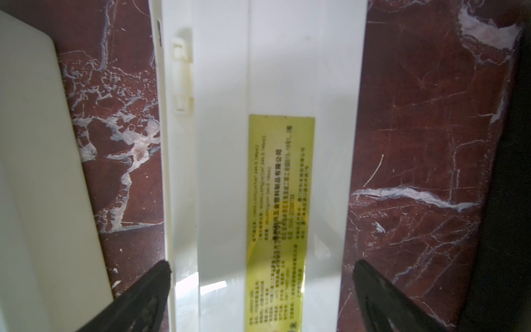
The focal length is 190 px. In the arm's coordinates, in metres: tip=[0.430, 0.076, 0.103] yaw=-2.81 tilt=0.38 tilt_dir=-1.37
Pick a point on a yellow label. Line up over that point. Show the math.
Yellow label: pixel (281, 136)
Where the gripper would land: (262, 269)
Offset right in the image ≈ 0.008 m
Offset up in the image ≈ 0.062 m
Image right, in the arm's axes = (cos(yaw), sin(yaw)) = (cos(-2.81), sin(-2.81)) = (-0.946, -0.326)
Image up, in the arm's axes = (-sin(yaw), cos(yaw)) = (0.326, -0.946)
Move = offset right * image right + offset up * image up = 0.008 * (-0.946, -0.326) + 0.062 * (0.326, -0.946) = (0.013, -0.061) m
New position = tip + move = (0.430, 0.076) + (0.013, -0.061) = (0.443, 0.015) m
Distance to move = sqrt(0.013^2 + (-0.061)^2) = 0.062 m
Lined up to begin with (within 0.02 m)? 0.062 >= 0.02, so no
